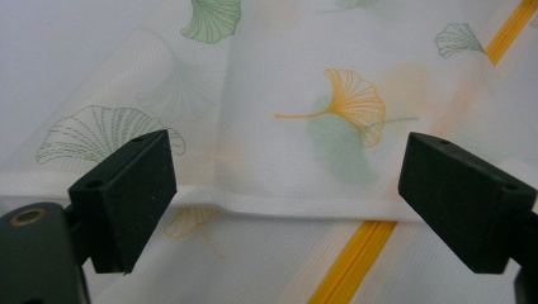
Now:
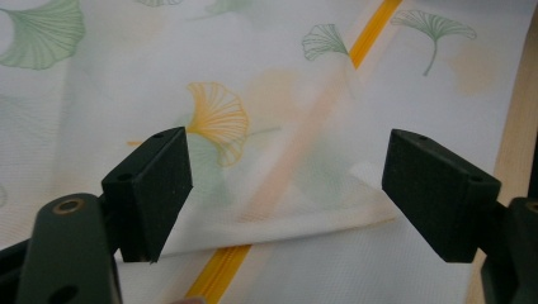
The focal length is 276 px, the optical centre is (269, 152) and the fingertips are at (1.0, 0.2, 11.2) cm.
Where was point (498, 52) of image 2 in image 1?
out of view
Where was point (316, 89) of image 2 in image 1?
[453, 84]
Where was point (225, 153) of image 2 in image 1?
[365, 135]
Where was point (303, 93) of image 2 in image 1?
[440, 87]
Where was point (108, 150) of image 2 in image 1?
[259, 119]
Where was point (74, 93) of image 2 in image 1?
[234, 66]
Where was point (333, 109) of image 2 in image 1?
[471, 104]
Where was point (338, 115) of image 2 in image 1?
[477, 111]
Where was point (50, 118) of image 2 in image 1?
[215, 85]
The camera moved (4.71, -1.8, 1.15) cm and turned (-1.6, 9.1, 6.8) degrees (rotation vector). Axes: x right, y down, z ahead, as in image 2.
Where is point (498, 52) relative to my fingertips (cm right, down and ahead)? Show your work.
In image 1: out of view, so can't triangulate
Depth ≈ 18.8 cm
Right of the camera = (x - centre x) · depth / focal length = (498 - 269) · 18.8 / 276 = 15.6 cm
Down from the camera = (y - centre y) · depth / focal length = (52 - 152) · 18.8 / 276 = -6.8 cm
From the fingertips = (right, down, depth) - fingertips = (15.6, -6.8, 18.8) - (1.0, 0.2, 11.2) = (14.6, -7.0, 7.6) cm
Would the fingertips close on that exact spot? no
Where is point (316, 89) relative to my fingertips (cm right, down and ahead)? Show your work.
In image 1: (453, 84)
Lens distortion: small
With the camera's turn undone = (453, 84) rotated by (1.6, -9.1, -6.8) degrees = (388, 65)
Parallax in x = 388 - 316 = 72 px
Pixels from centre = 388 - 269 = 119 px
Depth = (focal length · move right - pixels from centre · move ahead) / parallax = (276 · 4.71 - 119 · 1.15) / 72 = (1299.96 - 136.85) / 72 = 1163.11 / 72 = 16.2 cm
Right of the camera = (x - centre x) · depth / focal length = (316 - 269) · 16.2 / 276 = 2.8 cm
Down from the camera = (y - centre y) · depth / focal length = (89 - 152) · 16.2 / 276 = -3.7 cm
From the fingertips = (right, down, depth) - fingertips = (2.8, -3.7, 16.2) - (1.0, 0.2, 11.2) = (1.8, -3.9, 5.0) cm
Would the fingertips close on that exact spot? no
